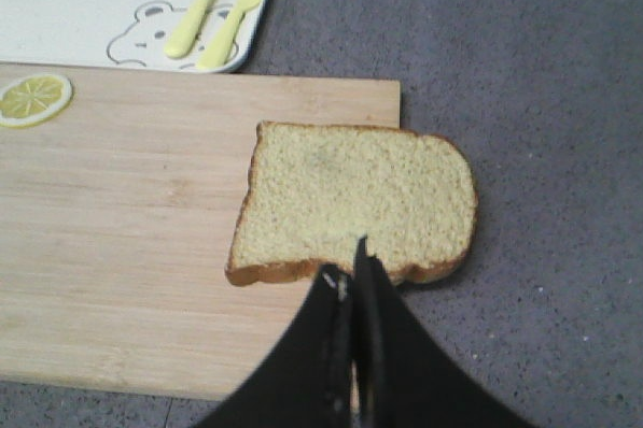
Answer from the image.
Prompt: If pixels are streamed from the bottom row upward, does the lemon @ column 29, row 100 arrive after the bread @ column 329, row 185?
1) no 2) yes
Response: 2) yes

Prompt: If the camera were pointing due north, would the lemon @ column 29, row 100 be west or east of the bread @ column 329, row 185?
1) west 2) east
Response: 1) west

Prompt: Sorting the lemon @ column 29, row 100 and the bread @ column 329, row 185 by pixel x in descending order, which comes first, the lemon @ column 29, row 100 or the bread @ column 329, row 185?
1) the lemon 2) the bread
Response: 2) the bread

